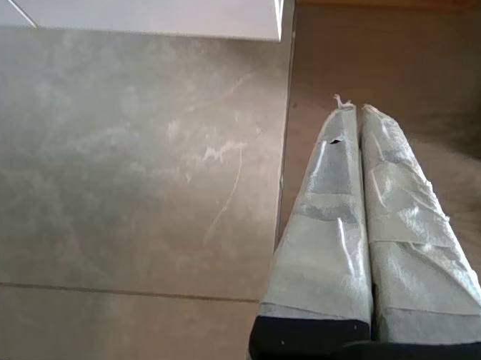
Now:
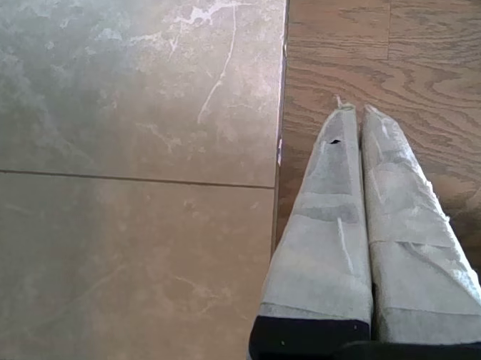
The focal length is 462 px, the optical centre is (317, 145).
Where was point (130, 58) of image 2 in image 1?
[151, 187]
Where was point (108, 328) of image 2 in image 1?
out of view
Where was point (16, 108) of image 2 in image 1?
[46, 228]
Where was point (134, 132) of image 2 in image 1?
[147, 250]
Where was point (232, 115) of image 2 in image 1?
[234, 236]
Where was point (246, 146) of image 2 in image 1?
[246, 263]
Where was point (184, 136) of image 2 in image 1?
[191, 254]
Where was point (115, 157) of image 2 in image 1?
[128, 273]
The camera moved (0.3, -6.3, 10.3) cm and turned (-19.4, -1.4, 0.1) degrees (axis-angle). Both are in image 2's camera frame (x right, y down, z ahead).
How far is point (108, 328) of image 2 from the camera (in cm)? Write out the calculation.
Same point in image 1: out of view, so can't triangulate
Depth ≈ 59.4 cm
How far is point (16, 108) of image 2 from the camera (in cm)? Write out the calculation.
Same point in image 1: (46, 228)
Lens distortion: small
With the camera's turn undone = (46, 228) rotated by (19.4, 1.4, -0.1) degrees = (62, 70)
Disparity in x = 62 - 16 = 46 px
Pixels from centre = 62 - 317 = -255 px
Depth = (focal length * move right - pixels from centre * move ahead) / disparity = (462 * 0.3 - (-255) * 10.3) / 46 = (138.6 - (-2626.5)) / 46 = 2765.1 / 46 = 60.1 cm
